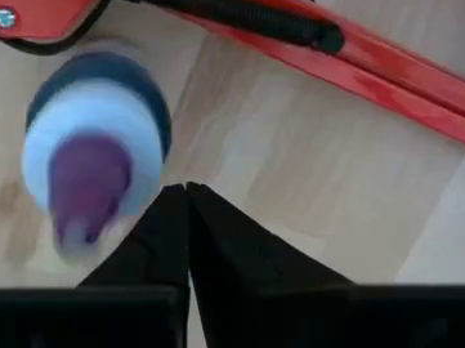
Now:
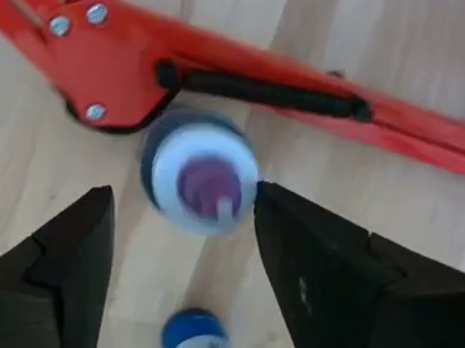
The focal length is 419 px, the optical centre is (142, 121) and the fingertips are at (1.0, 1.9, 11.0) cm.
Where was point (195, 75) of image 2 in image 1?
out of view
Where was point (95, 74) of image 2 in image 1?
out of view
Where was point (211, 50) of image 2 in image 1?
out of view
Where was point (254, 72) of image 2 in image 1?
out of view
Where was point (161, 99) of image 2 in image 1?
[90, 9]
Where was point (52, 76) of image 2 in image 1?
out of view
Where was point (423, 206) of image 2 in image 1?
[390, 164]
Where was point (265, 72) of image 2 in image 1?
out of view
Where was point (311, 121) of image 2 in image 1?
[270, 52]
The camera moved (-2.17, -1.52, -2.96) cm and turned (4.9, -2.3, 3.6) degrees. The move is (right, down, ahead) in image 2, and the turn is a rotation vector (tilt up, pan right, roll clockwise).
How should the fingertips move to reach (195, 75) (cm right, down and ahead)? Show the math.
In image 1: out of view, so can't triangulate
Depth by eye ≈ 15.5 cm
Right of the camera = (x - centre x) * depth / focal length = (195 - 142) * 15.5 / 419 = 2.0 cm
Down from the camera = (y - centre y) * depth / focal length = (75 - 121) * 15.5 / 419 = -1.7 cm
From the fingertips = (right, down, depth) - fingertips = (2.0, -1.7, 15.5) - (1.0, 1.9, 11.0) = (1.0, -3.6, 4.5) cm
Between the fingers? no
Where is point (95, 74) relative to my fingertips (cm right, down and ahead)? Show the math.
In image 1: out of view, so can't triangulate
Depth by eye ≈ 15.9 cm
Right of the camera = (x - centre x) * depth / focal length = (95 - 142) * 15.9 / 419 = -1.8 cm
Down from the camera = (y - centre y) * depth / focal length = (74 - 121) * 15.9 / 419 = -1.8 cm
From the fingertips = (right, down, depth) - fingertips = (-1.8, -1.8, 15.9) - (1.0, 1.9, 11.0) = (-2.8, -3.7, 4.9) cm
Between the fingers? no
